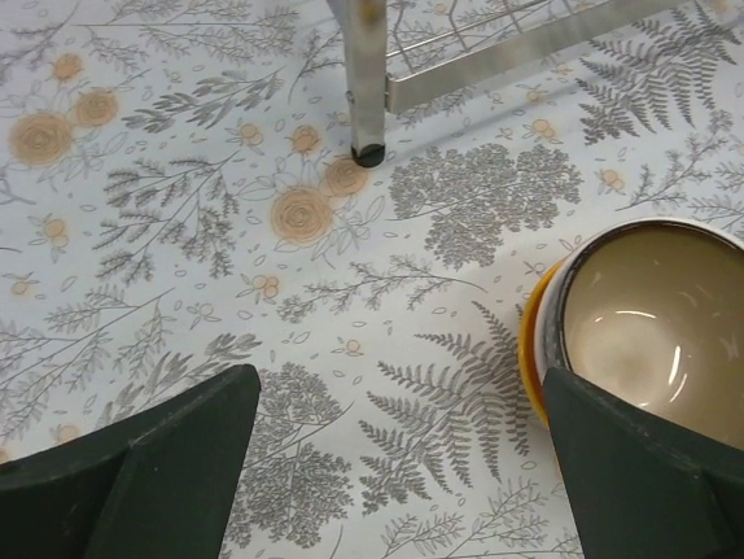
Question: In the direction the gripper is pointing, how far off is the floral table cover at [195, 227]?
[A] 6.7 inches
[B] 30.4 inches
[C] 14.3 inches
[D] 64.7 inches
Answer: [A]

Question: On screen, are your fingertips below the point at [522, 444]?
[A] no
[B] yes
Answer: [A]

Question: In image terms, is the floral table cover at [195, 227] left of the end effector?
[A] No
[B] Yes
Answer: [B]

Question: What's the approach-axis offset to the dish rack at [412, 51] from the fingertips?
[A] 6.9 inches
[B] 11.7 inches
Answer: [B]

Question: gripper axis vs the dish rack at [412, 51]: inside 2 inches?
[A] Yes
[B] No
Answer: [A]

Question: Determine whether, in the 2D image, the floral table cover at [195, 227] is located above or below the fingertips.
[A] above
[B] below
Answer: [A]

